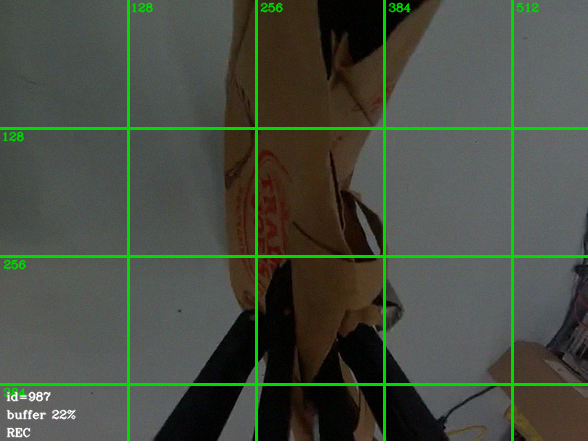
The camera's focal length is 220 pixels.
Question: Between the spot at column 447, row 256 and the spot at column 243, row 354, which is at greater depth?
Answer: spot at column 447, row 256

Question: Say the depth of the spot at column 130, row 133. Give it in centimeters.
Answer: 34.5

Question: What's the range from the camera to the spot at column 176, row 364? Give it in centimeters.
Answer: 58.5

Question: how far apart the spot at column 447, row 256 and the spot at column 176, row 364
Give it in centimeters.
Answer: 77.6

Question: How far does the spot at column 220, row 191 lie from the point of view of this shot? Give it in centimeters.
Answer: 40.7

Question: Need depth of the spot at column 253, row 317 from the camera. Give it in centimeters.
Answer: 13.1

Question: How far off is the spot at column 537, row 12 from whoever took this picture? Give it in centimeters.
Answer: 35.2

